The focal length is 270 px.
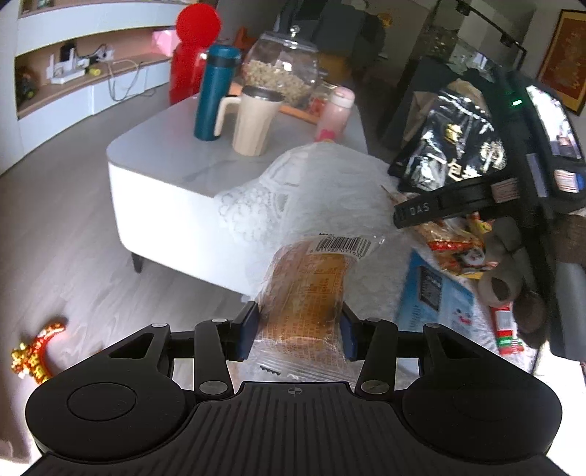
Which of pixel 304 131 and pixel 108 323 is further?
pixel 304 131

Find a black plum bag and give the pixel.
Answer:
(457, 146)

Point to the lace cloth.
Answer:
(322, 190)

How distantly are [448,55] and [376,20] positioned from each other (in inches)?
58.01

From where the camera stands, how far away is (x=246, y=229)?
1.450ft

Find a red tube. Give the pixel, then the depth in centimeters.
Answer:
(507, 329), 22.8 centimeters

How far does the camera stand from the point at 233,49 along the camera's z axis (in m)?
0.440

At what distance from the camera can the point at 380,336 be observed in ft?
0.284

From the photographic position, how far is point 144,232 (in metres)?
0.541

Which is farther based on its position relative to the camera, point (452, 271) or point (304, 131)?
point (304, 131)

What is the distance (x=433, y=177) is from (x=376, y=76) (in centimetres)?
371.1

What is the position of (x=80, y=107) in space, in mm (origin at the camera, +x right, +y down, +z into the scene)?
(-1271, -800, 1109)

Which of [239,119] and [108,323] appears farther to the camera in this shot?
[108,323]

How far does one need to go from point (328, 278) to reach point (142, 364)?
10.1 centimetres

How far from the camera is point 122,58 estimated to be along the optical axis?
4.763 ft

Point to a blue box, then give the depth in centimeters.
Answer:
(432, 289), 22.3 centimeters

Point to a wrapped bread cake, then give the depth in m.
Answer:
(306, 289), 0.141 m

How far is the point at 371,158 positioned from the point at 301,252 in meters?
0.308

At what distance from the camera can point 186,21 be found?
0.708 m

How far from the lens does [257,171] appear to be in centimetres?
52.7

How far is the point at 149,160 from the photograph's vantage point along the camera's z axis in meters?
0.463

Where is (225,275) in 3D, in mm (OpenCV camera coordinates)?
(-146, 72, 575)
